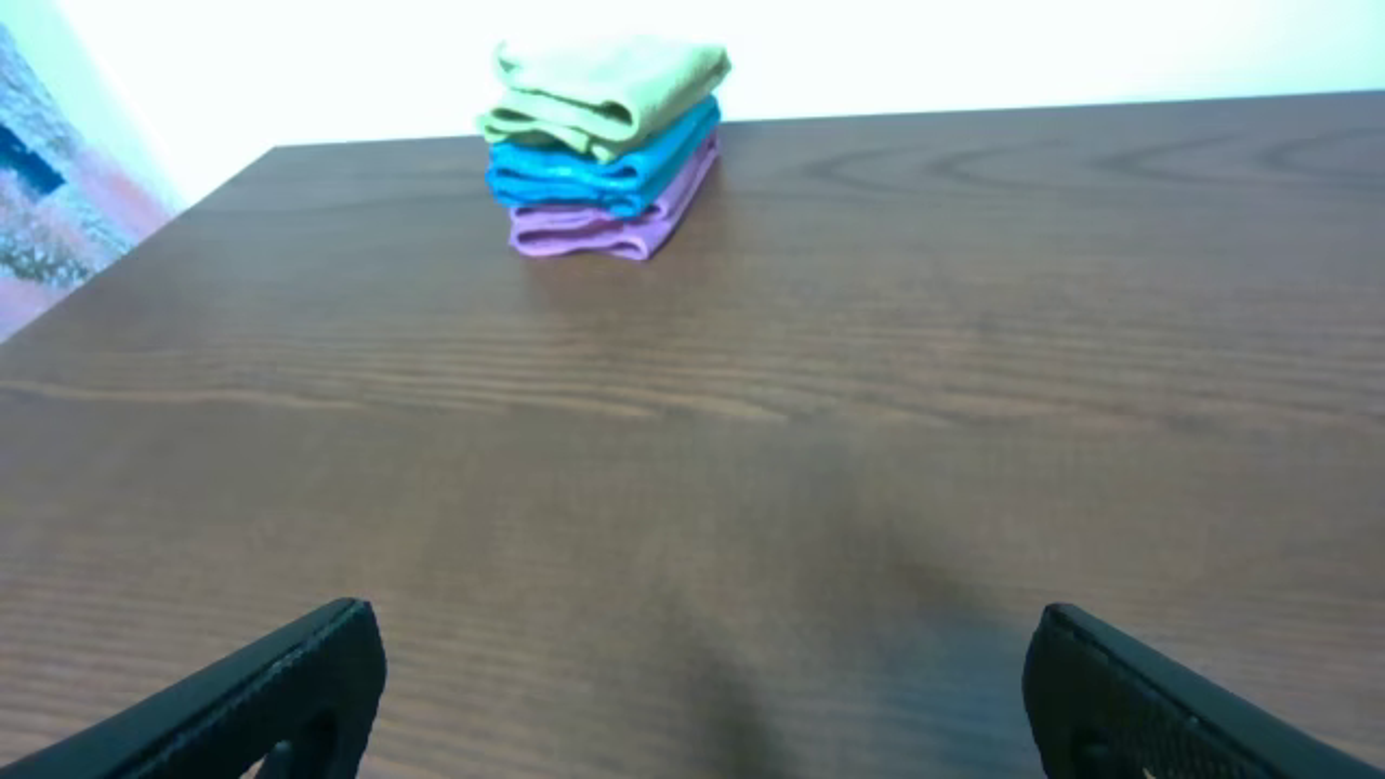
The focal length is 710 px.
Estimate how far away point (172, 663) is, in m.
0.27
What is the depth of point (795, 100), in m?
0.59
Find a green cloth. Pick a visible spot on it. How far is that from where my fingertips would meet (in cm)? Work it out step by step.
Where the fingertips would meet: pixel (690, 639), depth ~ 9.5 cm
Green cloth: pixel (598, 94), depth ~ 40.1 cm
Forward = object depth - fingertip depth = 40.1 - 9.5 = 30.6 cm
Right of the fingertips ~ -5.6 cm
Down from the fingertips ~ -20.4 cm
Total distance = sqrt(forward**2 + right**2 + down**2) = sqrt(30.6**2 + (-5.6)**2 + (-20.4)**2) = 37.2 cm
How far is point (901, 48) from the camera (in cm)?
54.9
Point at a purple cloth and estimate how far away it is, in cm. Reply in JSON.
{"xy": [555, 230], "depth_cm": 45.0}
